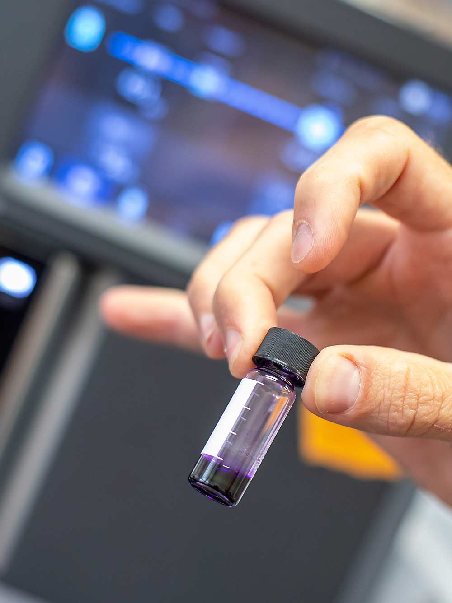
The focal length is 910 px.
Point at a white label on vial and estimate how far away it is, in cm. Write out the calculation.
Location: (228, 418)
Edge pixels: (208, 455), (251, 378)
Apparent size = √((251 - 208)² + (455 - 378)²) = 88 px
Real size ≈ 2.2 cm
Depth = focal length × real size / apparent size = 910 × 2.2 / 88 = 22.8 cm
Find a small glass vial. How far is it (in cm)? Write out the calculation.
Location: (252, 417)
Edge pixels: (210, 498), (298, 335)
Apparent size = √((298 - 210)² + (498 - 335)²) = 185 px
Real size ≈ 4.7 cm
Depth = focal length × real size / apparent size = 910 × 4.7 / 185 = 23.1 cm
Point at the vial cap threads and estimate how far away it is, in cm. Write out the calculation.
Location: (286, 351)
Edge pixels: (262, 342), (313, 360)
Apparent size = √((313 - 262)² + (360 - 342)²) = 54 px
Real size ≈ 1.4 cm
Depth = focal length × real size / apparent size = 910 × 1.4 / 54 = 23.6 cm
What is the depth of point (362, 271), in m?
0.303
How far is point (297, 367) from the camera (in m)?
0.225
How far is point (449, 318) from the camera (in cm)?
28.3
